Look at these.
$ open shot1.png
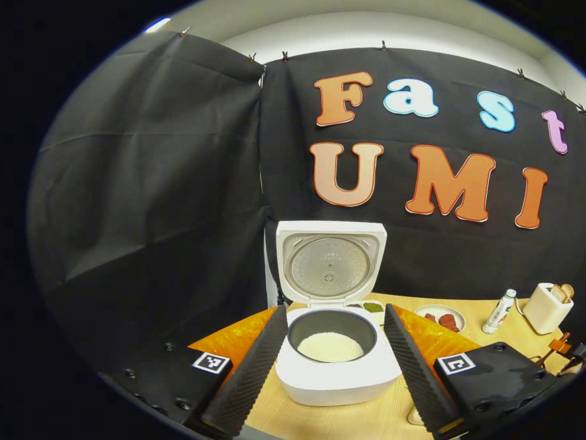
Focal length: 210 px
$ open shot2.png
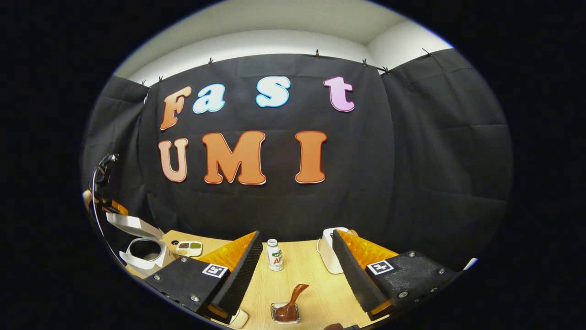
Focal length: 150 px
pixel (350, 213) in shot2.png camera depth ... 80.6 cm
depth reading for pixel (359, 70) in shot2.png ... 72.5 cm
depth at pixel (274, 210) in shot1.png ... 108.4 cm
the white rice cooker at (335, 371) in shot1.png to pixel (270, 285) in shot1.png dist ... 95.3 cm
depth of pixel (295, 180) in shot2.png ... 76.8 cm
